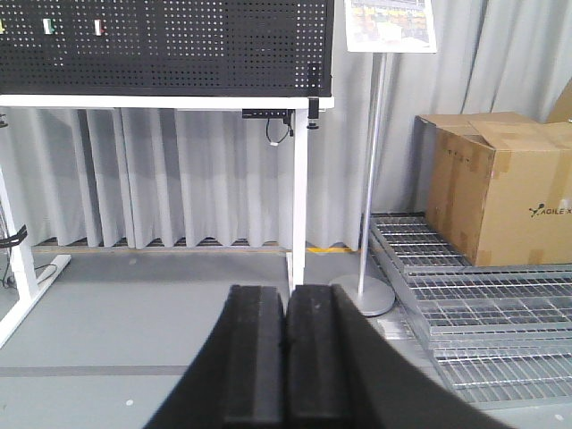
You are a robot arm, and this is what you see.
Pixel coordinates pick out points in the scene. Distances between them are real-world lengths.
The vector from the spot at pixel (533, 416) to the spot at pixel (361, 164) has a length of 1.14 metres.
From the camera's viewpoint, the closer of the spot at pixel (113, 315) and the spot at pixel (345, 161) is the spot at pixel (113, 315).
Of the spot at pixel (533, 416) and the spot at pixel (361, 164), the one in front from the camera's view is the spot at pixel (533, 416).
